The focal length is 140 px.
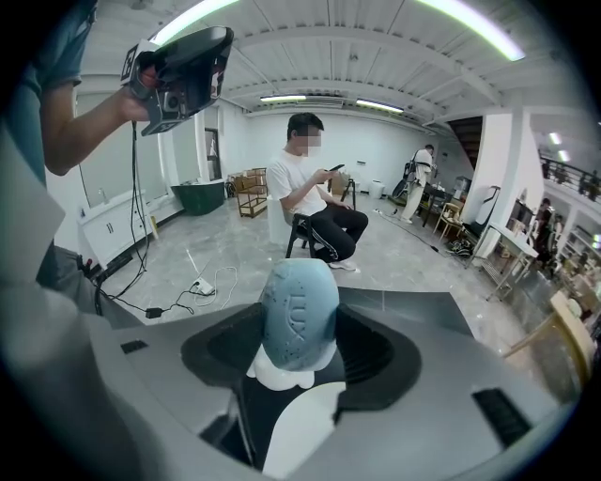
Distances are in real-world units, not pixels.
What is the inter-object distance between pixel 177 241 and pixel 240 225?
987 millimetres

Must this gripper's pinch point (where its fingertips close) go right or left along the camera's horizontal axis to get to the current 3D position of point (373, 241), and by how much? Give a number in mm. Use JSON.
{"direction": "right", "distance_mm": 1098}

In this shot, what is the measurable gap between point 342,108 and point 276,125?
219.9 cm

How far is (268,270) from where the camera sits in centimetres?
136.8

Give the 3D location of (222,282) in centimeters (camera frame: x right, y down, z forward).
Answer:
(-71.7, 42.7, 116.5)

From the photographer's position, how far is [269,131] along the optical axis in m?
4.11

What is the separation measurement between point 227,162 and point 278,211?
3533mm

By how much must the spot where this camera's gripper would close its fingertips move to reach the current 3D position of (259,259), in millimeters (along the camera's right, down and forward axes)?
(-434, 207, 1388)

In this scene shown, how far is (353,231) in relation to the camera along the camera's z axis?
123.4 cm

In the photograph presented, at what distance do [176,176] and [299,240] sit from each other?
277.4 cm

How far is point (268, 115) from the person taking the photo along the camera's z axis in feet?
12.61

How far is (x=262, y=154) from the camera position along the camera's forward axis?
454.1cm

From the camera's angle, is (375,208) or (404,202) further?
(404,202)

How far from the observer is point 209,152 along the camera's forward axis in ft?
10.56

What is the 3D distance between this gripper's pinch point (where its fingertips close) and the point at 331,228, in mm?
911

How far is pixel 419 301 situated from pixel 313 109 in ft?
16.82

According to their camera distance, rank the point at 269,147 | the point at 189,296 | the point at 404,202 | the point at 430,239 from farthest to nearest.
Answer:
the point at 269,147, the point at 404,202, the point at 430,239, the point at 189,296

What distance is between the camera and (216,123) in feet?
9.83

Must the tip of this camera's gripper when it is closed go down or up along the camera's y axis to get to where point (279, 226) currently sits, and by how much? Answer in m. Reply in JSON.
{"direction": "up", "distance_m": 0.163}

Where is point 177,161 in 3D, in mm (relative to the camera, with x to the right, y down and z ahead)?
(-2631, -1606, 2219)

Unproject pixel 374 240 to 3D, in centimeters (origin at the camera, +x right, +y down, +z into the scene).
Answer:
(112.4, 7.5, 197.8)

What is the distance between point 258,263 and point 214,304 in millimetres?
600

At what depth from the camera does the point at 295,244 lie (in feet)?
5.89

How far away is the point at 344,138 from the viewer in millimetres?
4022

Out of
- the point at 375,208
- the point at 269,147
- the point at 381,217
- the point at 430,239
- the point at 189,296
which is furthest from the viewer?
the point at 269,147

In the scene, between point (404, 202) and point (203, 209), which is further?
point (404, 202)

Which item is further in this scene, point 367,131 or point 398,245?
point 367,131
